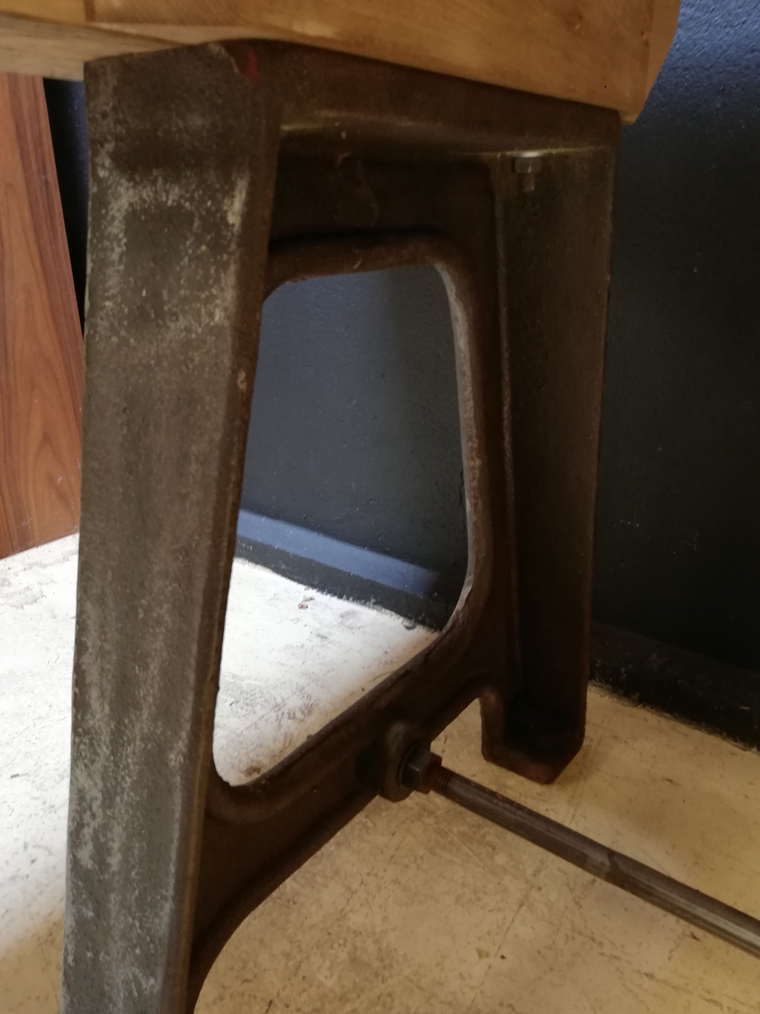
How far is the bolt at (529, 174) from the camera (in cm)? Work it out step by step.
Edges: (527, 155), (527, 193)
Actual span: about 2.6 cm
Apparent span = 193 - 155 = 38 px
Focal length: about 760 px
Depth = focal length * actual span / apparent span = 760 * 2.6 / 38 = 52.0 cm
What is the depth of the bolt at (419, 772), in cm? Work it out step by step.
Edges: (429, 746), (409, 790)
Actual span: about 4.0 cm
Apparent span = sqrt((429 - 409)^2 + (790 - 746)^2) = 48 px
Depth = focal length * actual span / apparent span = 760 * 4.0 / 48 = 63.3 cm
